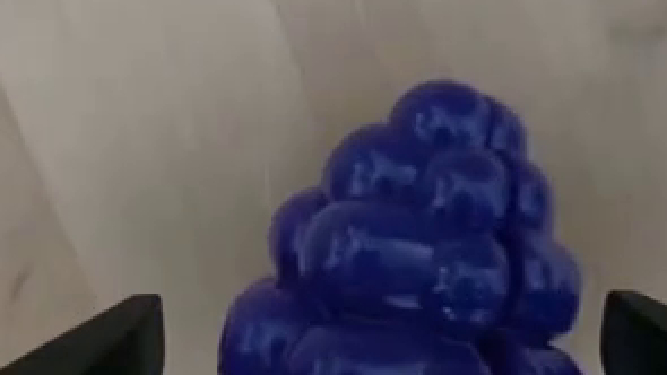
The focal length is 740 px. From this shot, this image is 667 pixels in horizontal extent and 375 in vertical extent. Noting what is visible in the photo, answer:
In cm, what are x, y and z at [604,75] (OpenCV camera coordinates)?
(4.3, -1.8, 11.8)

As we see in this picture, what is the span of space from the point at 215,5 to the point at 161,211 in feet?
0.115

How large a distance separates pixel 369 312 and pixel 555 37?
0.058m

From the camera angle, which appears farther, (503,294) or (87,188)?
(87,188)

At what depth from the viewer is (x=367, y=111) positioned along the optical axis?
11.9 centimetres

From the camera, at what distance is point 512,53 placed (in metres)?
0.118

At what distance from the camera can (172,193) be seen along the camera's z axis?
4.79 inches

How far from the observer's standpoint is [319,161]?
120 mm

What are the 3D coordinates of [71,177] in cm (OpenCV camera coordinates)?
(-4.4, -0.2, 12.2)

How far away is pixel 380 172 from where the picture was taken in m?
0.092

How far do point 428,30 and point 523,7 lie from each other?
1.5 centimetres

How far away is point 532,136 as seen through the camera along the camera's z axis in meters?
0.120

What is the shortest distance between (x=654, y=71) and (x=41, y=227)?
104 millimetres

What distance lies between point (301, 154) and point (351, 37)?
21 mm

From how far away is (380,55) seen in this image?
4.64 inches

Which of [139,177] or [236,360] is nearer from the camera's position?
[236,360]

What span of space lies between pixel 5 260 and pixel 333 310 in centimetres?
6.7

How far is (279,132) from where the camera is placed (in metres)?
0.120

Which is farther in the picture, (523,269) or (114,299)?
(114,299)

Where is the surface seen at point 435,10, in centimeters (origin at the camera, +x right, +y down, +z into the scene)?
(1.6, -2.8, 11.7)

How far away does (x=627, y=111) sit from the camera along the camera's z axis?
0.389 feet
